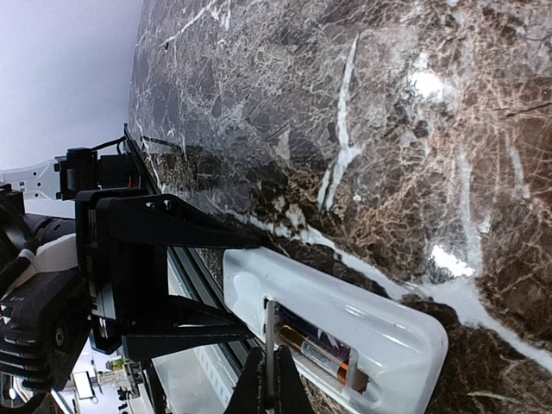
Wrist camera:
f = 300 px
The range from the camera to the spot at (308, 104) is 12.6 centimetres.
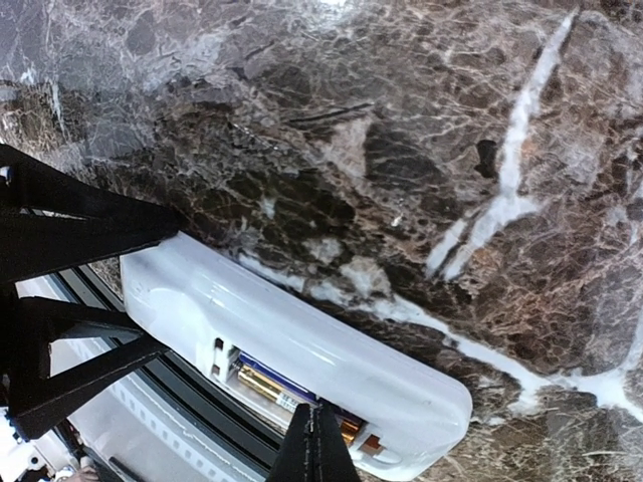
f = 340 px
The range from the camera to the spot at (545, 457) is 8.7 centimetres.
